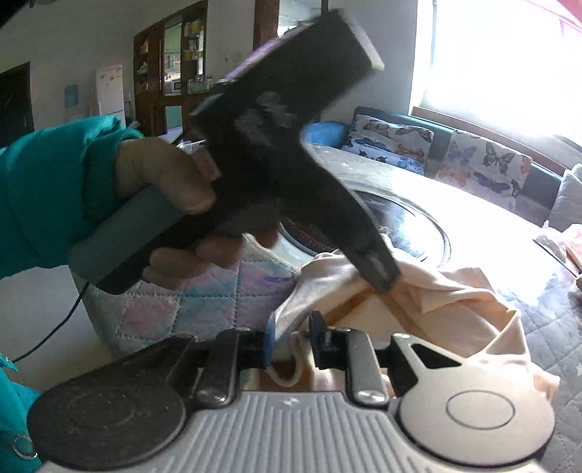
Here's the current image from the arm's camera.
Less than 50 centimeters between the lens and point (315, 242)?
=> Yes.
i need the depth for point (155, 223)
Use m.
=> Depth: 0.125 meters.
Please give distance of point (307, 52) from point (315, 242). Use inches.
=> Around 10.5 inches, point to point.
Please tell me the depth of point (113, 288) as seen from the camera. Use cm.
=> It's about 13.6 centimeters away.
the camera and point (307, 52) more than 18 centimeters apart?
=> No.
